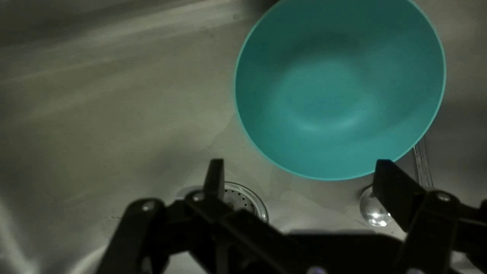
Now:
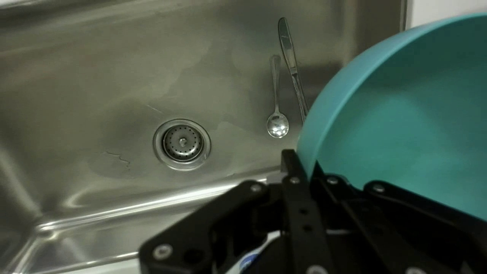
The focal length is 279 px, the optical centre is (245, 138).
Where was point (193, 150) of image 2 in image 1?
hidden
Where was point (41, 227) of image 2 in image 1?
out of view
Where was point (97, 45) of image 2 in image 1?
[121, 77]
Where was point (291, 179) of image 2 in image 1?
on the gripper
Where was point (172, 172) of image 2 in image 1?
hidden
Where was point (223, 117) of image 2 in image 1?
[290, 185]
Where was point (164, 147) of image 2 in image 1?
hidden
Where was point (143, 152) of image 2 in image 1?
hidden
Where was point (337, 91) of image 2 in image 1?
moved
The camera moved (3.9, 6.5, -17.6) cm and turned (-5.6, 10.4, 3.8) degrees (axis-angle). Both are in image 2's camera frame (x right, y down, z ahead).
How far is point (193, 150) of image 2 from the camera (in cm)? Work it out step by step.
In image 1: hidden, so can't triangulate
Estimated depth ≈ 58.3 cm
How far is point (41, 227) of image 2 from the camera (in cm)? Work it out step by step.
In image 1: out of view, so can't triangulate
Estimated depth ≈ 63.1 cm
